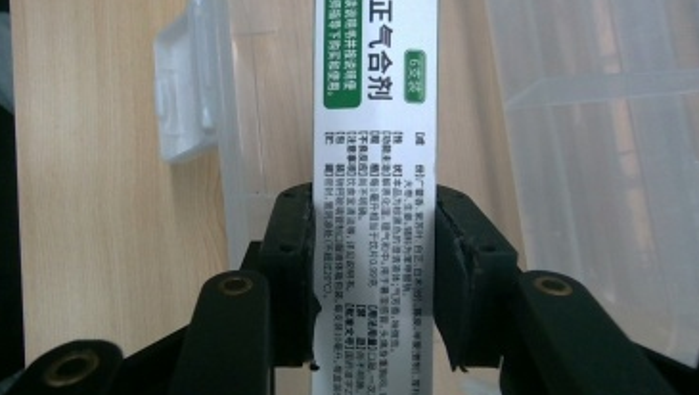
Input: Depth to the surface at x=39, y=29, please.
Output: 25.9 cm
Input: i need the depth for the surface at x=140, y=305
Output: 24.9 cm
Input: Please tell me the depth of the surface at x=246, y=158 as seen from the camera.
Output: 26.4 cm
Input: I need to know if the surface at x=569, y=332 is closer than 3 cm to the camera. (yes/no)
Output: no
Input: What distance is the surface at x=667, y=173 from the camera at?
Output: 29.0 cm
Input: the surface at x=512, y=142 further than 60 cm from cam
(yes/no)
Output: no
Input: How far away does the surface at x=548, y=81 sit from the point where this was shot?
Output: 28.8 cm
